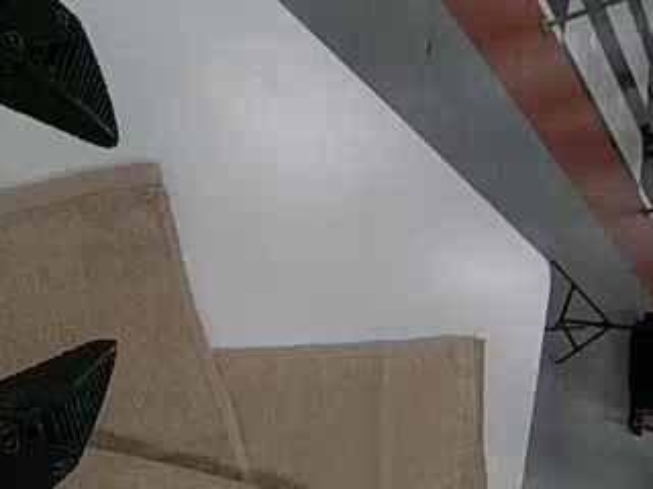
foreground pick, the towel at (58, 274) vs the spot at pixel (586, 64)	The towel at (58, 274).
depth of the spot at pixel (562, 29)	10.8 feet.
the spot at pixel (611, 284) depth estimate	12.9 feet.
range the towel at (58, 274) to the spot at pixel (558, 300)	10.8 feet.
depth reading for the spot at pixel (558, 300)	10.1 feet.
